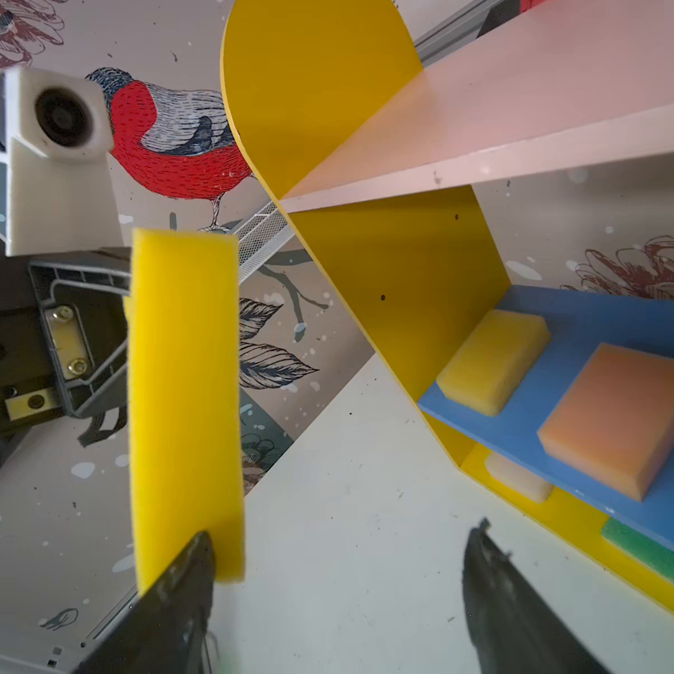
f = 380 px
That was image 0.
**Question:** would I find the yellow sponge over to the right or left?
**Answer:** right

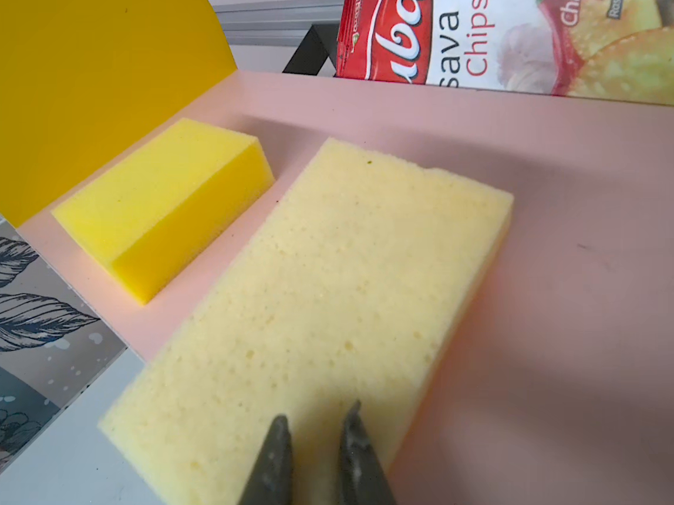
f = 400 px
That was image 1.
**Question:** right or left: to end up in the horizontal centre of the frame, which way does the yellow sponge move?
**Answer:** right

